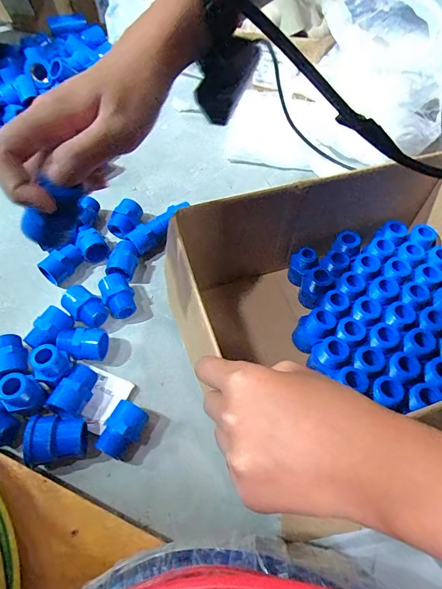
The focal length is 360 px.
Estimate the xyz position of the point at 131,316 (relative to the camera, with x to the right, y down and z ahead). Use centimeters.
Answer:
(-9.9, 2.4, 39.3)

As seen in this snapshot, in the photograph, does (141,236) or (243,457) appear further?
(141,236)

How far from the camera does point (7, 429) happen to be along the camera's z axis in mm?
312

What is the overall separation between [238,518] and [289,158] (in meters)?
0.581

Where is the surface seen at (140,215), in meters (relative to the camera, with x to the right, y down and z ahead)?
(-0.102, -0.101, 0.454)

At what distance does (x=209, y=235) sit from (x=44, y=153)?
16.8 centimetres

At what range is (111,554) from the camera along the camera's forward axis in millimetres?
265

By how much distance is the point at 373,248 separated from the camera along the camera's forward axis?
39.6 cm

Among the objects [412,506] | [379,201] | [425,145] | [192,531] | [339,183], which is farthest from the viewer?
[425,145]

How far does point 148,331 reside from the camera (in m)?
0.388

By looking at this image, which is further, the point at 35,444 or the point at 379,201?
the point at 379,201

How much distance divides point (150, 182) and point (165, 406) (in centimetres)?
31.2

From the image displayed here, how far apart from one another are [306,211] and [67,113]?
23.8cm

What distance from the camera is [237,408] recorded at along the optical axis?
0.180 m

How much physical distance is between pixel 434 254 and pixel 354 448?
11.88 inches

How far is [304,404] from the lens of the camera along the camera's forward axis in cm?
17.8

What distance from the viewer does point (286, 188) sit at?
12.93 inches

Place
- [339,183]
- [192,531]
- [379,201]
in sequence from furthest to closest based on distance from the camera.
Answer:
[379,201]
[339,183]
[192,531]

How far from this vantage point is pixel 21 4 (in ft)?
2.121

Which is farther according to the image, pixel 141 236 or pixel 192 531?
pixel 141 236

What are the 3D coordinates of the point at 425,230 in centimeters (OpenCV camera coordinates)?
(23.0, -7.2, 40.2)

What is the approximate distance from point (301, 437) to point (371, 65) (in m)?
0.662

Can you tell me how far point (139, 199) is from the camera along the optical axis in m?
0.491
